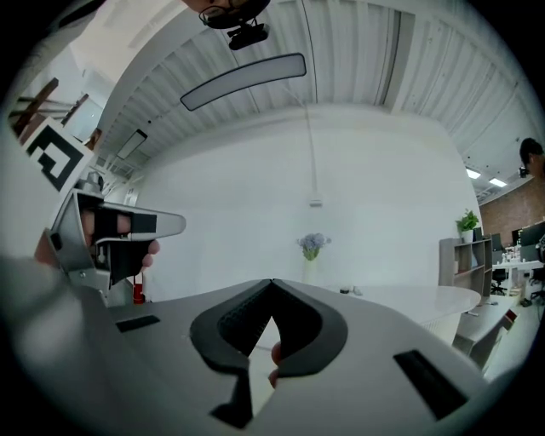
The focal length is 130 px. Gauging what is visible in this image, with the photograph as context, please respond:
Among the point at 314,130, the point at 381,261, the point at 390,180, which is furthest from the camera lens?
the point at 314,130

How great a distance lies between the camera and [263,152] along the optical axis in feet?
3.790

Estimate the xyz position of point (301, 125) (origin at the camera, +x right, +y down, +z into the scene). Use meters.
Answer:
(0.303, -0.930, 1.138)

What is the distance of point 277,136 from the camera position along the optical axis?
1.177 meters

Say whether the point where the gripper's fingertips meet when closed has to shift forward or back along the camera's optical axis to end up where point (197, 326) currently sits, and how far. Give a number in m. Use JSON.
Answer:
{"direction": "back", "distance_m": 0.059}

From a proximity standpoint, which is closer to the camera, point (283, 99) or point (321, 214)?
point (321, 214)

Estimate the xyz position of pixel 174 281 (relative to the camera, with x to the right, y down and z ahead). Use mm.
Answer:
(-1018, 676, 1058)

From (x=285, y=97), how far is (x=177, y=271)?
7.424 ft

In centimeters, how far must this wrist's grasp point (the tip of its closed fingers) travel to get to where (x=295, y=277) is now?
79.0

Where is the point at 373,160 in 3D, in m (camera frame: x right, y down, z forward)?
(0.835, -0.462, 0.851)

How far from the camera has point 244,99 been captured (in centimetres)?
121.8

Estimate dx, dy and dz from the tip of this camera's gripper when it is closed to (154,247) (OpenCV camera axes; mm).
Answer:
(-141, -14, 19)

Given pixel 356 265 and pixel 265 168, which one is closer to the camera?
pixel 356 265

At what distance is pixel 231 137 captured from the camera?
137.3 cm

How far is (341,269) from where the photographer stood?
2.398 feet

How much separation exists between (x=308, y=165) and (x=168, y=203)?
1706 millimetres

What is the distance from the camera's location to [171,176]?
60.46 inches

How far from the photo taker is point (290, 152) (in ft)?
3.520

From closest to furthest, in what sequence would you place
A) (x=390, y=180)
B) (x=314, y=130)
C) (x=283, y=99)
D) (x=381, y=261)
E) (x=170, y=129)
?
1. (x=381, y=261)
2. (x=390, y=180)
3. (x=314, y=130)
4. (x=283, y=99)
5. (x=170, y=129)

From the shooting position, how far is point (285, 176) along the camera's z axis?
1.018 metres

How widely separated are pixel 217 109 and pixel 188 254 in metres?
1.802

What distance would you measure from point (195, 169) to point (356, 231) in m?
1.759

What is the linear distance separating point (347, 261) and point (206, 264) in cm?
109.6

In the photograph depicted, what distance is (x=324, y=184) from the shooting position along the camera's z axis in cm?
91.4

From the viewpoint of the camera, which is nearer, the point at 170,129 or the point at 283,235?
the point at 283,235

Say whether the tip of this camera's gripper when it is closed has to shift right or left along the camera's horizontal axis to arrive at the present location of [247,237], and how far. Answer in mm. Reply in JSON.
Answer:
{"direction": "left", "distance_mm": 184}

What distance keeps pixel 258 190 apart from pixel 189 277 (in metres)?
1.032
